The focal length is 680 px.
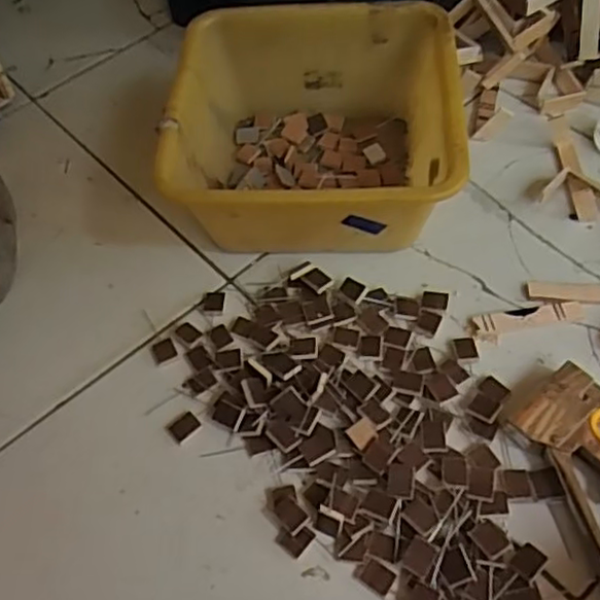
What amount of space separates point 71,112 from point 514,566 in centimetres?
68.1

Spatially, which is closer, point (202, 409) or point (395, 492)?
point (395, 492)

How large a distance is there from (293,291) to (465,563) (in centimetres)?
27.7

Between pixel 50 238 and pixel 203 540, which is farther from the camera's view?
pixel 50 238

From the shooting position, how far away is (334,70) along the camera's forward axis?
0.745m

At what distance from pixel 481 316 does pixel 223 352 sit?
232mm

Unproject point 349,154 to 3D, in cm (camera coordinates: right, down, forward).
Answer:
(5.3, -15.6, 73.1)

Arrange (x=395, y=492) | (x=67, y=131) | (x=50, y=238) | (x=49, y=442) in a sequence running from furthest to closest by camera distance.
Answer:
1. (x=67, y=131)
2. (x=50, y=238)
3. (x=49, y=442)
4. (x=395, y=492)

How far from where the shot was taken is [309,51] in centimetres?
74.0

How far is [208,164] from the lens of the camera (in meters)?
0.691

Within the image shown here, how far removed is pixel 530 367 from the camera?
0.588 meters

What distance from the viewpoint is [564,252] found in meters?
0.656

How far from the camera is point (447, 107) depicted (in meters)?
0.601

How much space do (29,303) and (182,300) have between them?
0.148 m

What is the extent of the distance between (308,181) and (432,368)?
0.805ft

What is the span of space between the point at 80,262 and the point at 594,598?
530 millimetres

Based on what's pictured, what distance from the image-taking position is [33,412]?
23.47 inches

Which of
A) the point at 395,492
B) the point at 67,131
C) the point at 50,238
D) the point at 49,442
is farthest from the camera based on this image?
the point at 67,131

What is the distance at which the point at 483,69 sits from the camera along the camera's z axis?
0.782 metres

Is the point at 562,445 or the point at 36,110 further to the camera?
the point at 36,110

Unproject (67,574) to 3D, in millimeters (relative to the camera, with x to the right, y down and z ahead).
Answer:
(-175, 207, 516)

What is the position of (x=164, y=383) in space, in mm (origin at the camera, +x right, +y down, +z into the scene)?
(-119, 73, 600)

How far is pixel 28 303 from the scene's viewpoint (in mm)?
656
